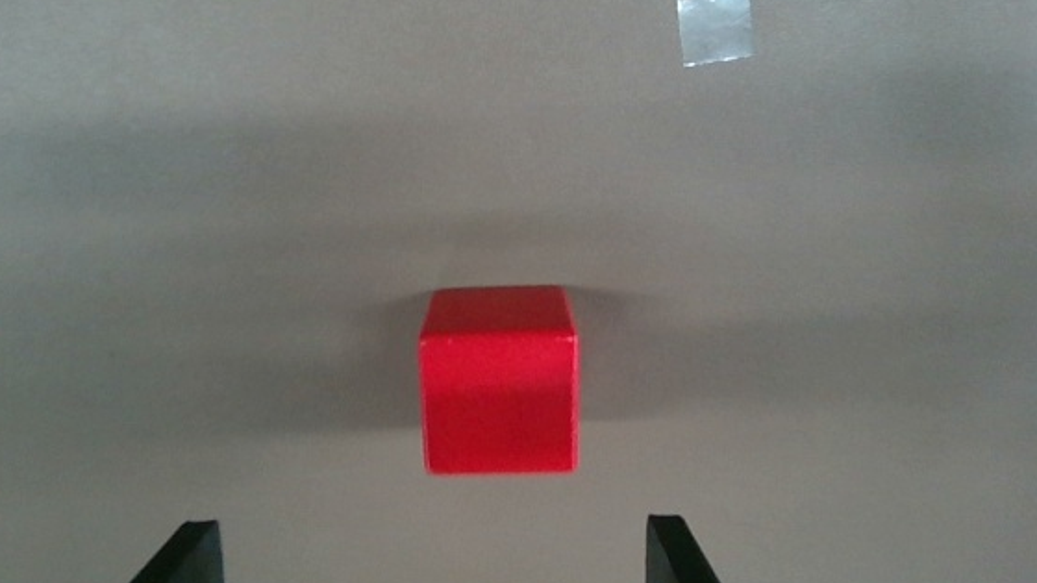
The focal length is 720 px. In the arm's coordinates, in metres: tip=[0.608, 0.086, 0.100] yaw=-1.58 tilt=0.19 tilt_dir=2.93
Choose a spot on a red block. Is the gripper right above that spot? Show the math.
Red block: pixel (500, 363)
Where the gripper would land: (457, 407)
Error right in the image ≈ 0.014 m
Error up in the image ≈ 0.014 m
Image right, in the arm's axes = (cos(yaw), sin(yaw)) = (cos(-1.58), sin(-1.58)) = (-0.009, -1.000)
Image up, in the arm's axes = (-sin(yaw), cos(yaw)) = (1.000, -0.009)
Move = error right × image right + error up × image up = 0.014 × (-0.009, -1.000) + 0.014 × (1.000, -0.009) = (0.014, -0.014) m
New position = tip + move = (0.608, 0.086) + (0.014, -0.014) = (0.622, 0.072) m
Distance to move = √(0.014² + (-0.014)²) = 0.01980 m
Lined up (within 0.02 m)? 0.01980 < 0.02, so yes
